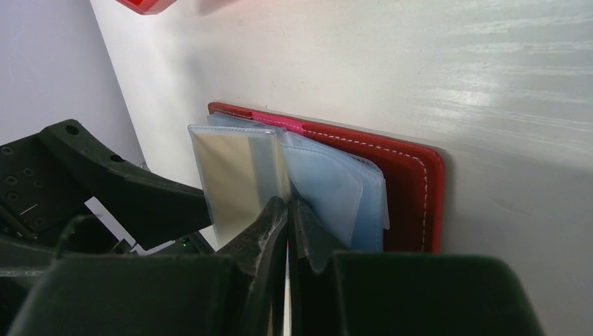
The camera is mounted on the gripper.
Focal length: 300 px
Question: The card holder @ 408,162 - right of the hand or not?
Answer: Yes

